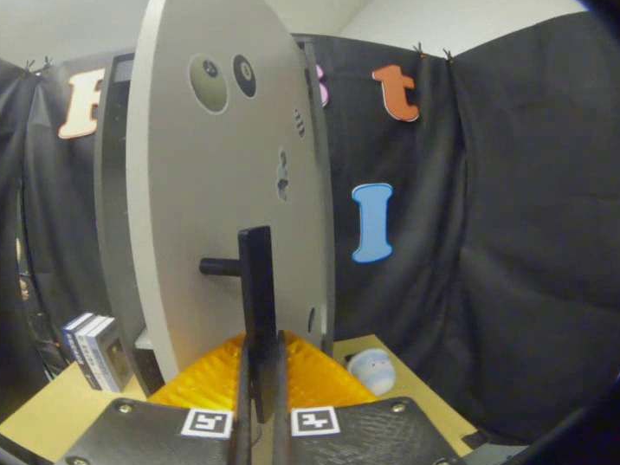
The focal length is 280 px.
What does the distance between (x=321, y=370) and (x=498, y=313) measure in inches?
43.03

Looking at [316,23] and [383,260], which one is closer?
[383,260]

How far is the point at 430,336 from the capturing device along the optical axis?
111.2 cm

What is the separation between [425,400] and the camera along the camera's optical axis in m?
0.592

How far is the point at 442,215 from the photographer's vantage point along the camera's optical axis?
101.7cm

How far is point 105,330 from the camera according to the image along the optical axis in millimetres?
575

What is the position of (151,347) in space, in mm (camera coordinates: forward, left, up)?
(420, 280, -247)

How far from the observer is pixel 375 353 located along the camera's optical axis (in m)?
0.769

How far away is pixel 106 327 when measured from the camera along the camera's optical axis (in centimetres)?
58.6

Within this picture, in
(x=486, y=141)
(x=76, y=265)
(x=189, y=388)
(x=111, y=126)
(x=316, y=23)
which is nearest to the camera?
(x=189, y=388)

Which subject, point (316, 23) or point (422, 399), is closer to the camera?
point (422, 399)

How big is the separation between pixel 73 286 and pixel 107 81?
818 millimetres

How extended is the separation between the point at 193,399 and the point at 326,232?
0.364 m

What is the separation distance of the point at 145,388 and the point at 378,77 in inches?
50.39

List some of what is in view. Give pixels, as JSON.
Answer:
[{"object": "wooden table", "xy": [74, 407]}]

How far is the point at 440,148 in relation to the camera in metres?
0.975

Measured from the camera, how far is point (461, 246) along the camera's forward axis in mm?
1058

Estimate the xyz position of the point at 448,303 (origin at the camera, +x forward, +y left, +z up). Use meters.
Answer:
(1.098, -0.612, -0.351)
